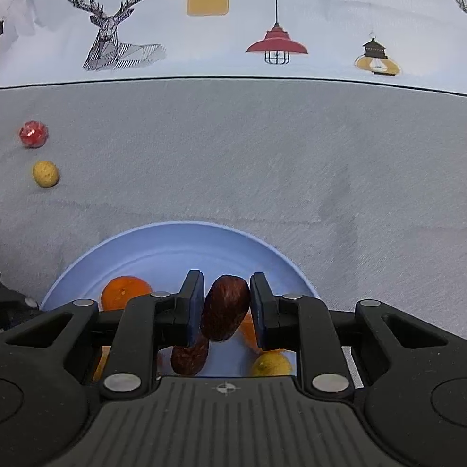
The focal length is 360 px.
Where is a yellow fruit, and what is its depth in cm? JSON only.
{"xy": [45, 174], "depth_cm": 31.1}
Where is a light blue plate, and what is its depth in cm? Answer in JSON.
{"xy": [160, 252], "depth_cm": 25.7}
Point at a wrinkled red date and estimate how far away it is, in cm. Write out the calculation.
Location: (229, 297)
Endpoints: (208, 339), (240, 278)
Apparent size = sqrt((240 - 208)^2 + (339 - 278)^2) = 69 px
True size ≈ 2.8 cm
Distance from the camera = focal length * true size / apparent size = 360 * 2.8 / 69 = 14.6 cm
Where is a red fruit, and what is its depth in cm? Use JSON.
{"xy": [35, 133], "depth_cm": 34.8}
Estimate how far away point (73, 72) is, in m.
0.45
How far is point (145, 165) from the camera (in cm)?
33.4
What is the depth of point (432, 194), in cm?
28.7
